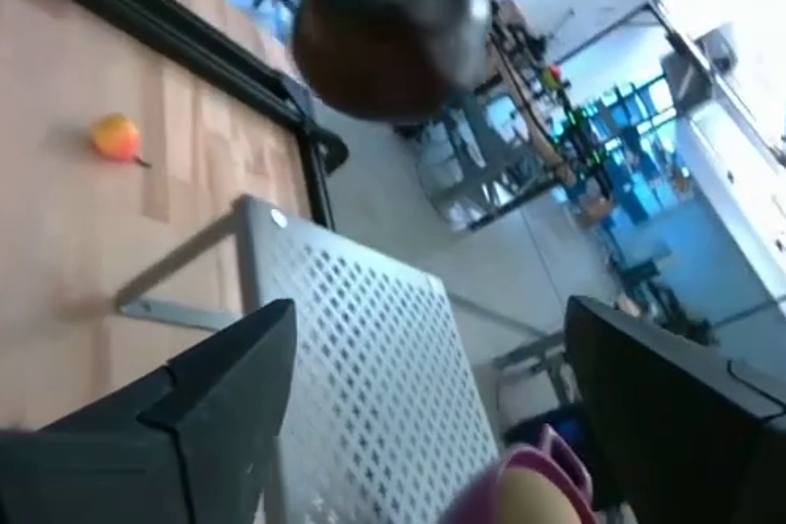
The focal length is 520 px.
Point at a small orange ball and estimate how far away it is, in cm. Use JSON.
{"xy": [117, 137], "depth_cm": 38.1}
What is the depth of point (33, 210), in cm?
32.4
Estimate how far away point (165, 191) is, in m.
0.424
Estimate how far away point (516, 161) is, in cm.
341.0
